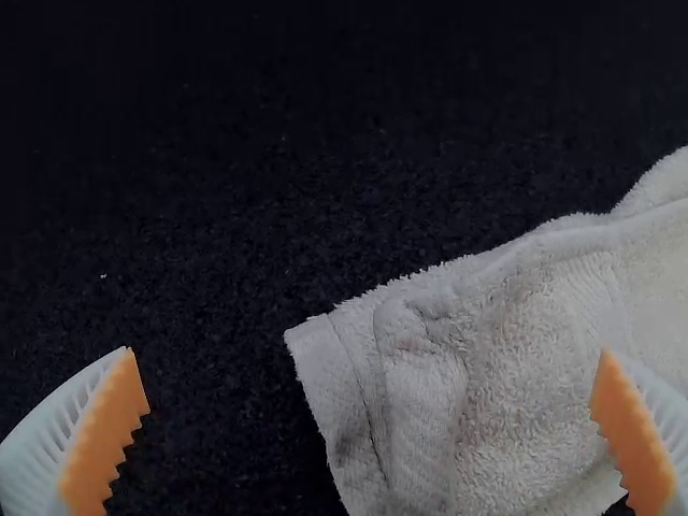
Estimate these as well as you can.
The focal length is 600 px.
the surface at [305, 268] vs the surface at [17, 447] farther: The surface at [305, 268]
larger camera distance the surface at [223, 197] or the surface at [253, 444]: The surface at [223, 197]
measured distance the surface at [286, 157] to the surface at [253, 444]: 0.107 m
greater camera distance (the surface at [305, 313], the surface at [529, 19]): The surface at [529, 19]
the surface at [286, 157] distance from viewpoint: 0.218 m
